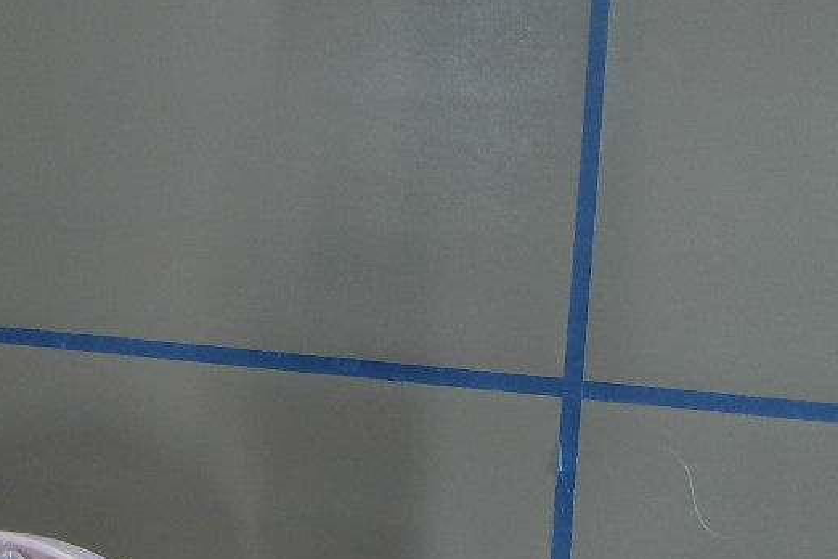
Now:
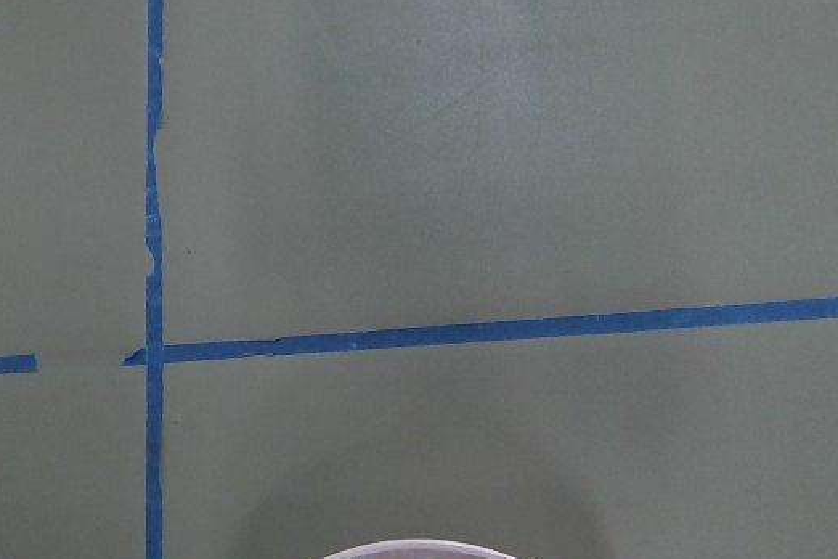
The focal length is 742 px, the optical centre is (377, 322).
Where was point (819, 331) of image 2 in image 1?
[463, 399]
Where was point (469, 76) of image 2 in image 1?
[213, 113]
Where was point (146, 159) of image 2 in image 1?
out of view
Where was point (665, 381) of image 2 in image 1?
[324, 422]
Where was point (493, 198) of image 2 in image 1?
[211, 230]
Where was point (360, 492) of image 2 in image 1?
[42, 479]
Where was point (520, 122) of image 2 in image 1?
[249, 165]
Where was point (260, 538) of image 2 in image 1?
out of view
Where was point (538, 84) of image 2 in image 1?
[272, 132]
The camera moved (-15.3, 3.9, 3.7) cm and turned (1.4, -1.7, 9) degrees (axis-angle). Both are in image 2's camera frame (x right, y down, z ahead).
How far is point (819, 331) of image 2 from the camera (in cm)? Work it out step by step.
Same point in image 1: (463, 399)
Lens distortion: small
Corrected for the turn = (463, 399) rotated by (-1.4, 1.7, -9) degrees = (498, 401)
Shift in x = 498 − 819 = -321 px
Pixels from centre = 498 − 377 = 121 px
Depth = (focal length × move right − pixels from centre × move ahead) ÷ shift = (742 × (-15.3) − 121 × 3.7) ÷ (-321) = (-11352.6 − 447.7) ÷ (-321) = -11800.3 ÷ (-321) = 36.8 cm
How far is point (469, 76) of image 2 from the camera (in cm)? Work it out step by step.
Same point in image 1: (213, 113)
Lens distortion: small
Corrected for the turn = (213, 113) rotated by (-1.4, 1.7, -9) degrees = (208, 160)
Shift in x = 208 − 469 = -261 px
Pixels from centre = 208 − 377 = -169 px
Depth = (focal length × move right − pixels from centre × move ahead) ÷ shift = (742 × (-15.3) − (-169) × 3.7) ÷ (-261) = (-11352.6 − (-625.3)) ÷ (-261) = -10727.3 ÷ (-261) = 41.1 cm
